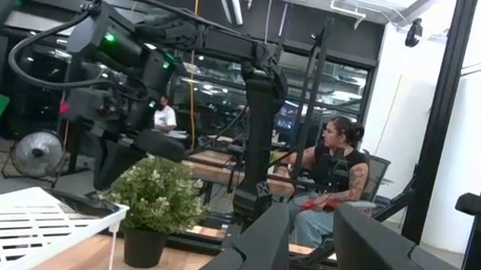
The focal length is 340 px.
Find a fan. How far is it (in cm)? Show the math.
Position in the image: (35, 157)
Edge pixels: (30, 178), (39, 131)
Span in pixels = √((39 - 30)² + (178 - 131)²) = 48 px
Physical span ≈ 47.8 cm
Depth = focal length · physical span / span in pixels = 340 · 47.8 / 48 = 338.6 cm
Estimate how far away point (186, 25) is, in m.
0.511
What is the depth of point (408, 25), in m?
3.936
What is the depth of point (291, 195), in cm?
204.3
